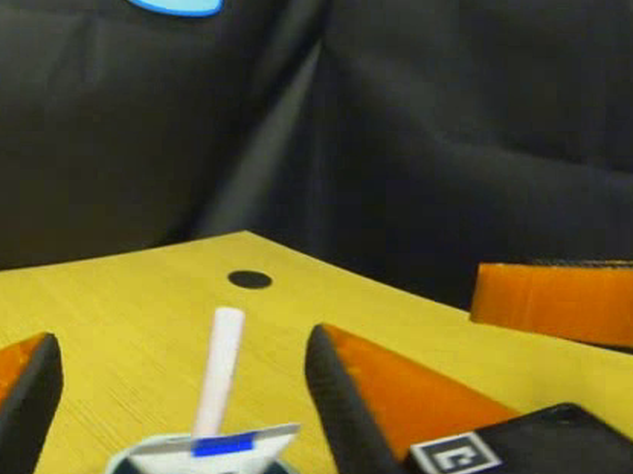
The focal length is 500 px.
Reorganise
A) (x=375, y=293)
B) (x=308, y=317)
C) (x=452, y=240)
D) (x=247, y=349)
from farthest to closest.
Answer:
(x=452, y=240), (x=375, y=293), (x=308, y=317), (x=247, y=349)

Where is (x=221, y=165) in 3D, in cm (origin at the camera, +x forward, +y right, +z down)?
(70.6, -13.9, -12.0)

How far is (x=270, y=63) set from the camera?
702 mm

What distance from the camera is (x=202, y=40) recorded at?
1.858 ft

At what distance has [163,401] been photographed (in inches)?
13.55

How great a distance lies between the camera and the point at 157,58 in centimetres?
52.2

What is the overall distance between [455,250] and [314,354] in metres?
0.696

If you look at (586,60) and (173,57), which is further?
(586,60)

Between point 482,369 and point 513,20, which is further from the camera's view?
point 513,20

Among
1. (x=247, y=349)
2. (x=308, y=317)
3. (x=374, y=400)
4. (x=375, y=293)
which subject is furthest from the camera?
(x=375, y=293)

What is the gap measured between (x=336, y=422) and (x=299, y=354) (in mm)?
333

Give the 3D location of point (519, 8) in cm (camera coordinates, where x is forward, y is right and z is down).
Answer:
(63.9, 33.9, -36.7)

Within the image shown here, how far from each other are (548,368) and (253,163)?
0.542 m

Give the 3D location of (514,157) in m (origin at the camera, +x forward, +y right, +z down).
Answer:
(0.722, 0.318, -0.122)

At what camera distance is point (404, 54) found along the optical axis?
2.448 feet

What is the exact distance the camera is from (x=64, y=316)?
1.376 ft

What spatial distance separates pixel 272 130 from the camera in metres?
0.761

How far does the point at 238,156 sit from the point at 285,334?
368mm

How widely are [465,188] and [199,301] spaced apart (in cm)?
47.2

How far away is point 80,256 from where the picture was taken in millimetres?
558

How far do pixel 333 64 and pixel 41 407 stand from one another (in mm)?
807

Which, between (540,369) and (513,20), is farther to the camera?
(513,20)

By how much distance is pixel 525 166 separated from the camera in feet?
2.365
